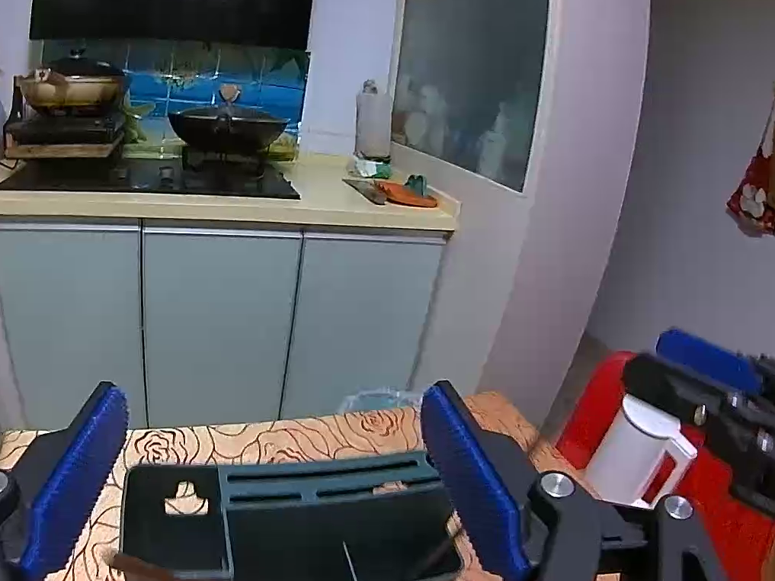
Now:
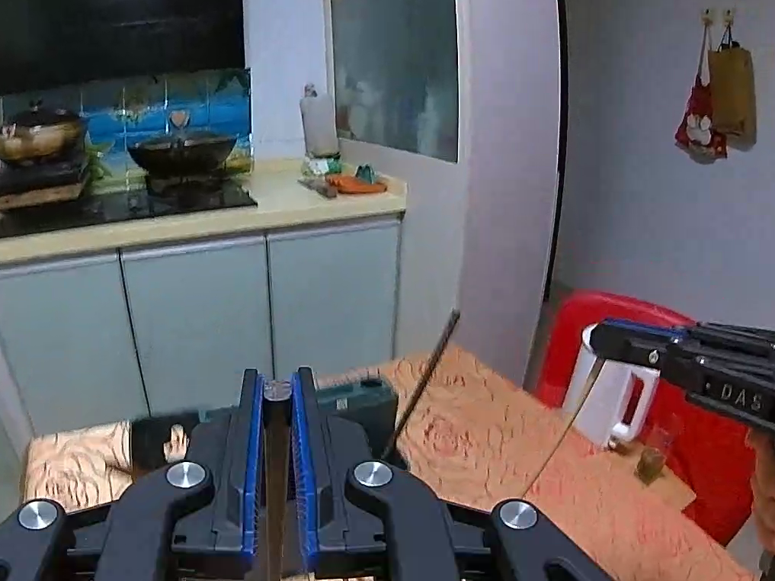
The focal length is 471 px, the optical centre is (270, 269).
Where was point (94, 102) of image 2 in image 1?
[139, 60]
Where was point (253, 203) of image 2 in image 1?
[294, 195]
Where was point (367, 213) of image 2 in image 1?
[412, 227]
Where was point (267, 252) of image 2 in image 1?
[301, 251]
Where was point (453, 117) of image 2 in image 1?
[525, 142]
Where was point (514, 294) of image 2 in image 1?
[551, 340]
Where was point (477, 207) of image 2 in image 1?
[534, 242]
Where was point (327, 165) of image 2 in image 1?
[375, 167]
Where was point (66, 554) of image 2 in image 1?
on the gripper
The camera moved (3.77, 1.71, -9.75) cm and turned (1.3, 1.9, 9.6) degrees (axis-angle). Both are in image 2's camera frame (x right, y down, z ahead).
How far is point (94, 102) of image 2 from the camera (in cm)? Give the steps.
In image 1: (139, 60)
Lens distortion: too large to triangulate
Estimated depth ≈ 144.8 cm
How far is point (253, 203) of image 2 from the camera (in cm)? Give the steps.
In image 1: (294, 195)
Lens distortion: small
Corrected for the turn = (294, 195) rotated by (-1.3, -1.9, -9.6) degrees = (267, 204)
Shift in x = 267 - 253 = 14 px
Pixels from centre = 267 - 270 = -3 px
Depth = (focal length * move right - pixels from centre * move ahead) / shift = (471 * 3.77 - (-3) * (-9.75)) / 14 = (1775.67 - 29.25) / 14 = 1746.42 / 14 = 124.7 cm
